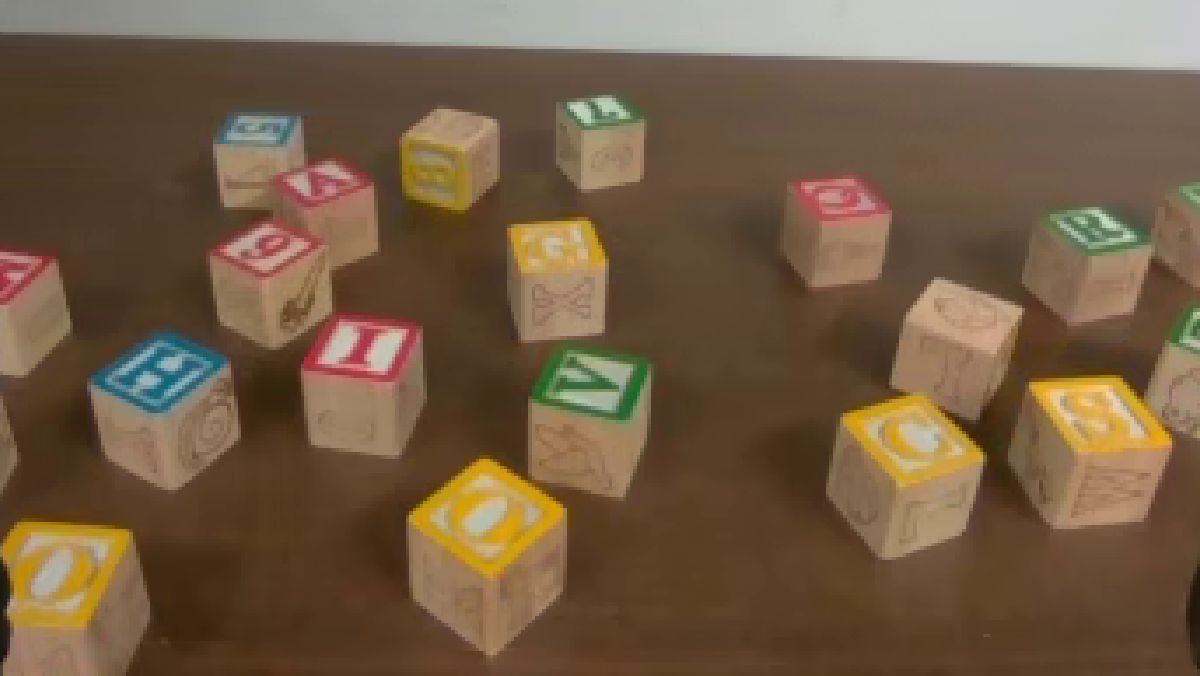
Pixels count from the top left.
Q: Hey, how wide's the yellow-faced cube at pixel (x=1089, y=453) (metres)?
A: 0.045 m
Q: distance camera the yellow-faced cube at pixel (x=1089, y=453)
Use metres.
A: 0.320 m
